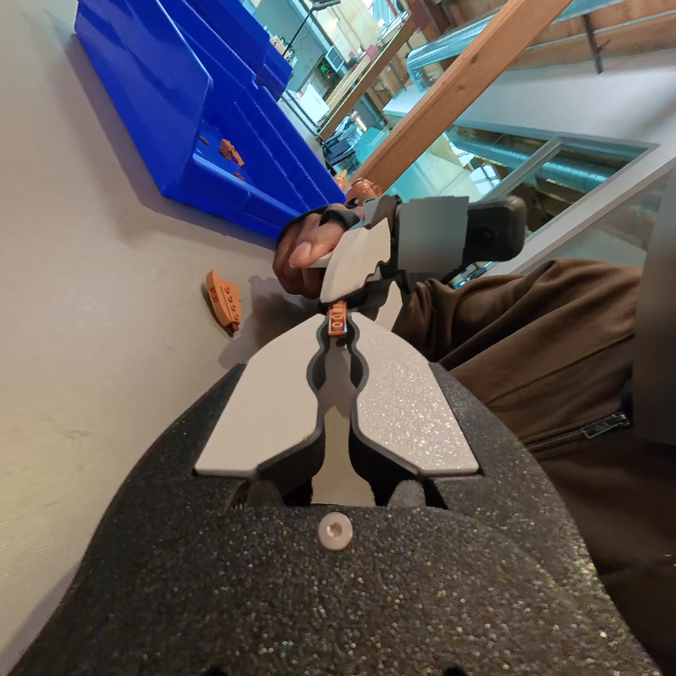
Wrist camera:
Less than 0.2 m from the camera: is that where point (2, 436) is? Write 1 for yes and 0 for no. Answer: 1
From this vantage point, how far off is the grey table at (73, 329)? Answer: 0.137 m
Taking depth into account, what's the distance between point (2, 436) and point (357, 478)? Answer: 0.198 m
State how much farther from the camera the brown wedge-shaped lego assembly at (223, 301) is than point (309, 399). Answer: 0.131 m
